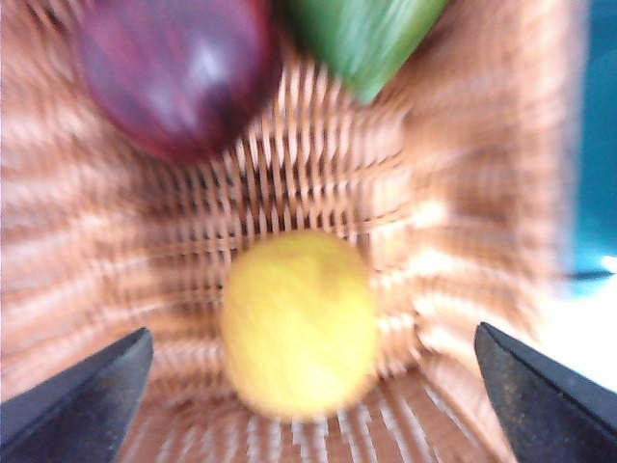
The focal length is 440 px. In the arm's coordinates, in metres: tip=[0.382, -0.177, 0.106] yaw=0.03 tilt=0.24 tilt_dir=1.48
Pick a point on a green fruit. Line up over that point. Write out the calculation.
Green fruit: at (362, 33)
Spot straight below the gripper: (317, 318)
Error right in the image ≈ 0.014 m
Error up in the image ≈ 0.085 m
Image right, in the arm's axes = (cos(yaw), sin(yaw)) = (cos(0.03), sin(0.03)) = (1.000, 0.030)
Image up, in the arm's axes = (-sin(yaw), cos(yaw)) = (-0.030, 1.000)
Move = error right × image right + error up × image up = 0.014 × (1.000, 0.030) + 0.085 × (-0.030, 1.000) = (0.011, 0.085) m
Target = tip + move = (0.382, -0.177) + (0.011, 0.085) = (0.393, -0.092) m
Length of the move = √(0.011² + 0.085²) = 0.086 m
Lined up already (within 0.02 m)? 0.086 ≥ 0.02, so no
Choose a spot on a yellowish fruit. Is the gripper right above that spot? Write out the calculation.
Yellowish fruit: at (300, 323)
Spot straight below the gripper: (317, 318)
Error right in the image ≈ -0.005 m
Error up in the image ≈ -0.002 m
Image right, in the arm's axes = (cos(yaw), sin(yaw)) = (cos(0.03), sin(0.03)) = (1.000, 0.030)
Image up, in the arm's axes = (-sin(yaw), cos(yaw)) = (-0.030, 1.000)
Move = error right × image right + error up × image up = -0.005 × (1.000, 0.030) + (-0.002) × (-0.030, 1.000) = (-0.005, -0.002) m
Target = tip + move = (0.382, -0.177) + (-0.005, -0.002) = (0.377, -0.179) m
Length of the move = √((-0.005)² + (-0.002)²) = 0.005 m
Lined up (within 0.02 m)? 0.005 < 0.02, so yes
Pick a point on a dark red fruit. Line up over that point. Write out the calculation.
Dark red fruit: at (178, 72)
Spot straight below the gripper: (317, 318)
Error right in the image ≈ -0.036 m
Error up in the image ≈ 0.072 m
Image right, in the arm's axes = (cos(yaw), sin(yaw)) = (cos(0.03), sin(0.03)) = (1.000, 0.030)
Image up, in the arm's axes = (-sin(yaw), cos(yaw)) = (-0.030, 1.000)
Move = error right × image right + error up × image up = -0.036 × (1.000, 0.030) + 0.072 × (-0.030, 1.000) = (-0.038, 0.071) m
Target = tip + move = (0.382, -0.177) + (-0.038, 0.071) = (0.344, -0.106) m
Length of the move = √((-0.038)² + 0.071²) = 0.081 m
Lined up already (within 0.02 m)? 0.081 ≥ 0.02, so no
